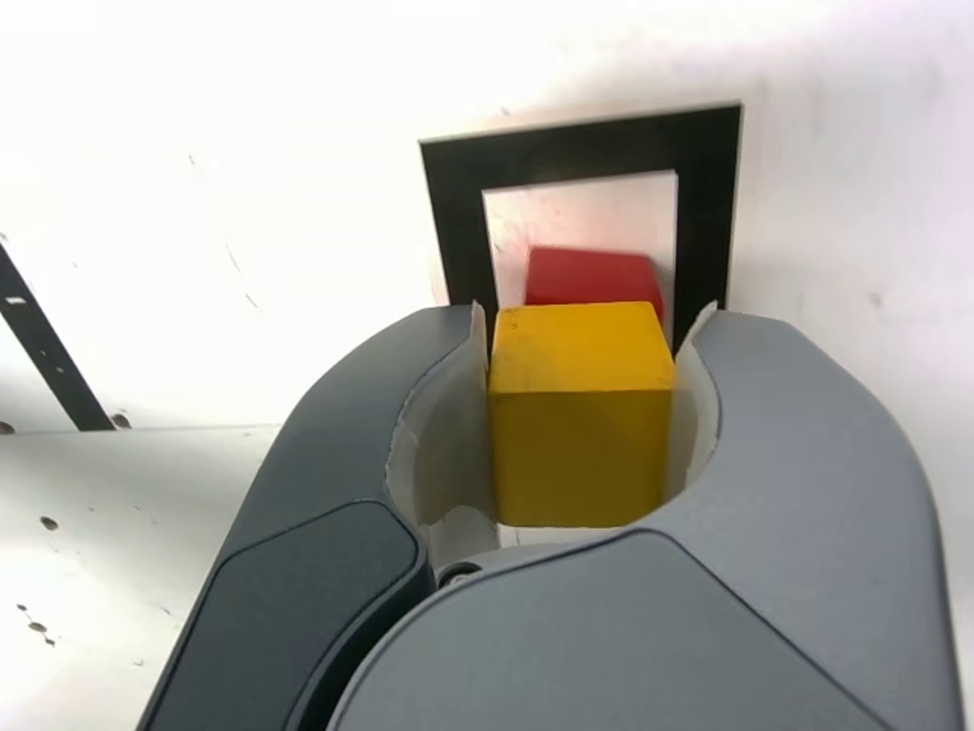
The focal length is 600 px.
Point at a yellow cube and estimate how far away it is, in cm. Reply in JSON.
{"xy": [583, 376], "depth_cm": 11.8}
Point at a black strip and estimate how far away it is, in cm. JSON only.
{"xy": [22, 311], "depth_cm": 24.3}
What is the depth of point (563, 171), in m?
0.188
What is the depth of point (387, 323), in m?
0.226
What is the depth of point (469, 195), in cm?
19.6
